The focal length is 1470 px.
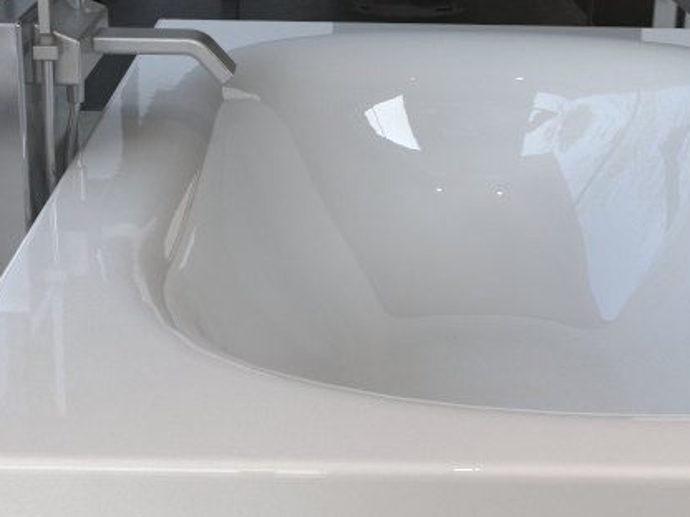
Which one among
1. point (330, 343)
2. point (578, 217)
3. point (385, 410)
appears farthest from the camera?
point (578, 217)

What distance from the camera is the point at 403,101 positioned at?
2.91 m

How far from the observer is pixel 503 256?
2.88m

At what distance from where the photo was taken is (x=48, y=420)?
1302 millimetres

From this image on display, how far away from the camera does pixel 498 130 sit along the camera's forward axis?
9.61 feet

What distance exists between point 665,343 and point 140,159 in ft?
3.31

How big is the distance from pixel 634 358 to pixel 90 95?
223 centimetres

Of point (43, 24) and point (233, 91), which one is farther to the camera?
point (233, 91)

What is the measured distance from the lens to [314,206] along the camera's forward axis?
277 cm

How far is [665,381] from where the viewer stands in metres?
2.45

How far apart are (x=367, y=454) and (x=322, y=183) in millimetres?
1589

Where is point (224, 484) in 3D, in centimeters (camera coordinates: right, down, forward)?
(-10, 19, 124)

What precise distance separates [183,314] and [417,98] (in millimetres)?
1386

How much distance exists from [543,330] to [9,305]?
1.40 meters

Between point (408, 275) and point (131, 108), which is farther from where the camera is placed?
point (408, 275)

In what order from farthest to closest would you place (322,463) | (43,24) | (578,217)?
(578,217) → (43,24) → (322,463)

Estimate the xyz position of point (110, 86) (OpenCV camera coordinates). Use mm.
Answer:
(-690, -505, 4307)

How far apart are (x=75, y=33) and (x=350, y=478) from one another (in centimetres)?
101

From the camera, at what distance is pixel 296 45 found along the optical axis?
287 centimetres

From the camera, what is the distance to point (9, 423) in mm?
1295

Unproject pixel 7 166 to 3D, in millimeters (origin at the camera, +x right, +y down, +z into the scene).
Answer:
(-459, -125, 1995)

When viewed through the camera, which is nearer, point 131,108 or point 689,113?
point 131,108

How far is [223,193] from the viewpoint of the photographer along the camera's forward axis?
7.31 ft
